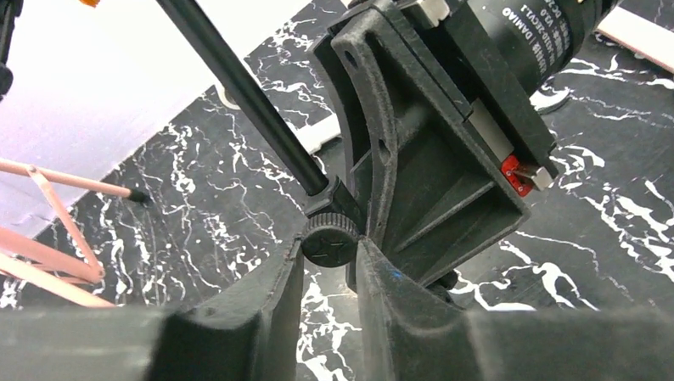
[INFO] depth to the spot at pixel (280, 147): 158 millimeters
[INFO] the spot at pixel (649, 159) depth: 311 millimeters
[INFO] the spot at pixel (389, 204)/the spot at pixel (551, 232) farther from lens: The spot at pixel (551, 232)
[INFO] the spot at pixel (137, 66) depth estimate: 591 millimeters
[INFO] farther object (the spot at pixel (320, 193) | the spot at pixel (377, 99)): The spot at pixel (320, 193)
